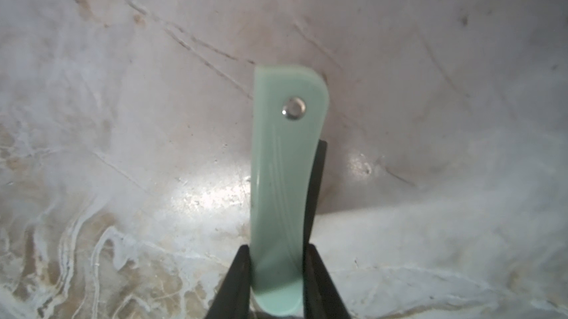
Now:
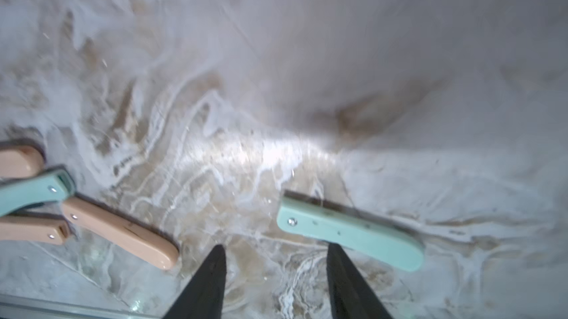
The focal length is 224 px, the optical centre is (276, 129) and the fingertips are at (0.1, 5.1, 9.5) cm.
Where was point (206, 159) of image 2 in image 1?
[125, 290]
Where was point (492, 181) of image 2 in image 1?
[418, 271]
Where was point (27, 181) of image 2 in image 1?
out of view
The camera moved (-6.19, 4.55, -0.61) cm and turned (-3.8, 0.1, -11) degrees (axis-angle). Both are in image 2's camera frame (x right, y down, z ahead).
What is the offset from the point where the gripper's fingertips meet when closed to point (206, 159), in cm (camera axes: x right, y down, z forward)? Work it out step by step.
Match in image 1: (125, 290)
Lens distortion: small
Corrected for the turn = (125, 290) rotated by (3.8, -0.1, 11) degrees = (105, 239)
Shift in x = 105 - 206 = -101 px
Pixels from centre = 105 - 276 = -171 px
Depth = (focal length · move right - pixels from centre · move ahead) / shift = (224 · (-6.19) - (-171) · (-0.61)) / (-101) = (-1386.56 - 104.31) / (-101) = -1490.87 / (-101) = 14.8 cm
Right of the camera = (x - centre x) · depth / focal length = (206 - 276) · 14.8 / 224 = -4.6 cm
Down from the camera = (y - centre y) · depth / focal length = (159 - 129) · 14.8 / 224 = 2.0 cm
From the fingertips = (right, down, depth) - fingertips = (-4.6, 2.0, 14.8) - (0.1, 5.1, 9.5) = (-4.7, -3.1, 5.3) cm
Between the fingers? no
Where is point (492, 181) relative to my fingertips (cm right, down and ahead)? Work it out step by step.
Match in image 1: (418, 271)
Lens distortion: small
Corrected for the turn = (418, 271) rotated by (3.8, -0.1, 11) degrees = (385, 274)
Shift in x = 385 - 492 = -107 px
Pixels from centre = 385 - 276 = 109 px
Depth = (focal length · move right - pixels from centre · move ahead) / shift = (224 · (-6.19) - 109 · (-0.61)) / (-107) = (-1386.56 - (-66.49)) / (-107) = -1320.07 / (-107) = 12.3 cm
Right of the camera ≈ 11.8 cm
Down from the camera ≈ 2.7 cm
From the fingertips = (right, down, depth) - fingertips = (11.8, 2.7, 12.3) - (0.1, 5.1, 9.5) = (11.7, -2.4, 2.8) cm
Between the fingers? no
